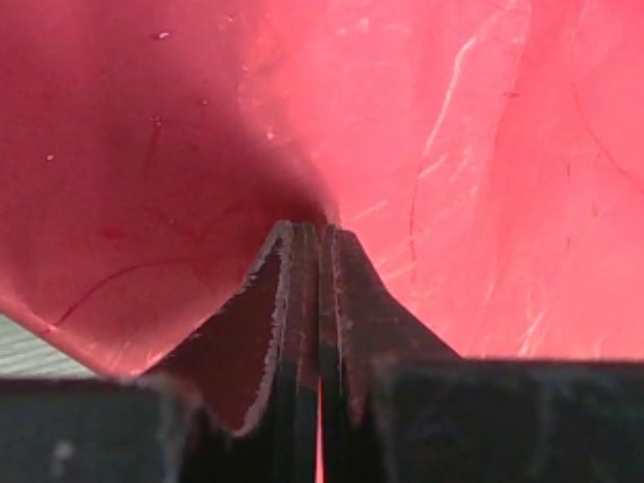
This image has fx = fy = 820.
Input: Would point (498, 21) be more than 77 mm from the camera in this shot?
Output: yep
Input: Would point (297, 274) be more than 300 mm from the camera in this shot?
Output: nope
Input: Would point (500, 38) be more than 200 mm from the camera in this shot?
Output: nope
